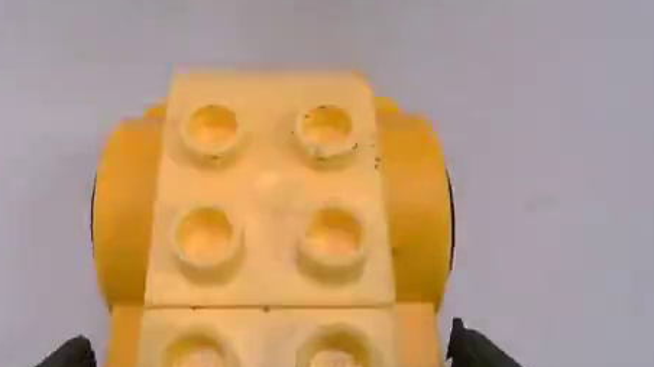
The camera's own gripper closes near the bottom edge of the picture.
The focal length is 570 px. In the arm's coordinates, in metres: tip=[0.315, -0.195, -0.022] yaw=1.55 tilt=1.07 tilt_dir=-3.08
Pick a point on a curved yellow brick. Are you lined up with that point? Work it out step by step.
Curved yellow brick: pixel (125, 184)
Going straight down, the gripper lands at: (274, 364)
Error right in the image ≈ -0.020 m
Error up in the image ≈ 0.023 m
Image right, in the arm's axes = (cos(yaw), sin(yaw)) = (cos(1.55), sin(1.55)) = (0.021, 1.000)
Image up, in the arm's axes = (-sin(yaw), cos(yaw)) = (-1.000, 0.021)
Move = error right × image right + error up × image up = -0.020 × (0.021, 1.000) + 0.023 × (-1.000, 0.021) = (-0.023, -0.020) m
Goal = tip + move = (0.315, -0.195) + (-0.023, -0.020) = (0.292, -0.215) m
Length of the move = √((-0.023)² + (-0.020)²) = 0.030 m
Lined up (within 0.02 m)? 0.030 ≥ 0.02, so no
